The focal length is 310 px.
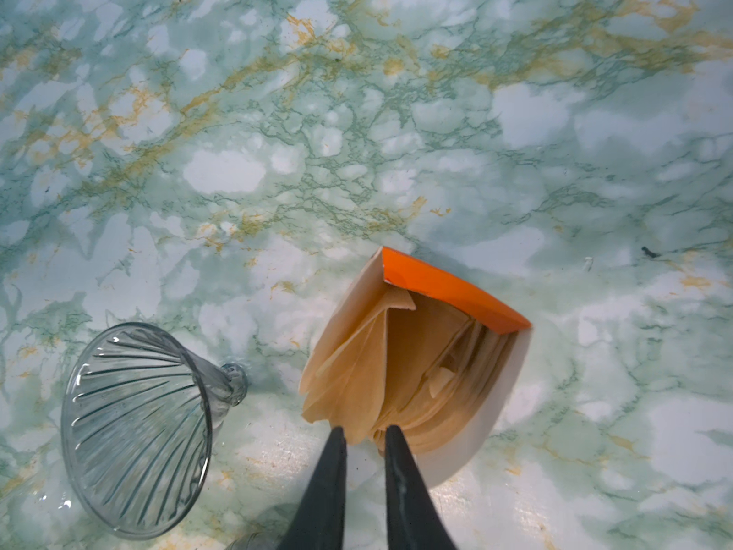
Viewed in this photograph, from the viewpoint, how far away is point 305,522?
64 mm

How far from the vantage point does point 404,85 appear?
224mm

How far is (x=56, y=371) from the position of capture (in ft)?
1.027

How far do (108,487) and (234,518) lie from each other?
10.1cm

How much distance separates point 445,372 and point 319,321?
0.128m

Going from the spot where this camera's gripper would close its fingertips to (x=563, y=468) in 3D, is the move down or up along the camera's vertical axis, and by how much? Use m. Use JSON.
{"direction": "down", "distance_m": 0.061}

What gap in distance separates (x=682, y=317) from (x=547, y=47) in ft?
0.575

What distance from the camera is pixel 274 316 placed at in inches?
9.67

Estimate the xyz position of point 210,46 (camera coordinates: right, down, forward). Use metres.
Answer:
(-0.144, -0.197, 0.276)

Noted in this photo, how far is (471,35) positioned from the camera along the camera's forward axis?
21.2 centimetres

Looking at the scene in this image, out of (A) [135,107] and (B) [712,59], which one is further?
(A) [135,107]

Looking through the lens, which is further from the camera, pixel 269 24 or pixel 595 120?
pixel 269 24

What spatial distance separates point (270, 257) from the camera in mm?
249

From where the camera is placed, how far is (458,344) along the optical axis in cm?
12.0

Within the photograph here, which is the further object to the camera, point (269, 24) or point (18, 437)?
point (18, 437)

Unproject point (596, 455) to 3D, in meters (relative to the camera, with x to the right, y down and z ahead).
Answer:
(0.135, 0.099, 0.183)

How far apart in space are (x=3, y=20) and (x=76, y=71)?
0.156 metres

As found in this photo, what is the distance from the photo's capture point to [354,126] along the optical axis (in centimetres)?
23.3

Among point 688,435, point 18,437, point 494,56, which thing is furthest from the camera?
point 18,437

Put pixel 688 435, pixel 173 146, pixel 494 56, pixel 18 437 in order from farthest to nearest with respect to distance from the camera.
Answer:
1. pixel 18 437
2. pixel 173 146
3. pixel 494 56
4. pixel 688 435

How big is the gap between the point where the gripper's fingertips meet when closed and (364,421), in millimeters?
37

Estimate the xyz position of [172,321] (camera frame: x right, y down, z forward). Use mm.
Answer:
(-173, 38, 274)

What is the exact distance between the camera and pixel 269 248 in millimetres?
249

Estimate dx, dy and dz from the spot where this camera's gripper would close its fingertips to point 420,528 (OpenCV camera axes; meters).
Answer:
(0.011, -0.004, -0.037)

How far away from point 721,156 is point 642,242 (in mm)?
60

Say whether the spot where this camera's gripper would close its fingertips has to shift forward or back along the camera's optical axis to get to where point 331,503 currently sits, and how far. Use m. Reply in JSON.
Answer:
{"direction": "back", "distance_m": 0.026}

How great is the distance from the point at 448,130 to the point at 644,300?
0.155m
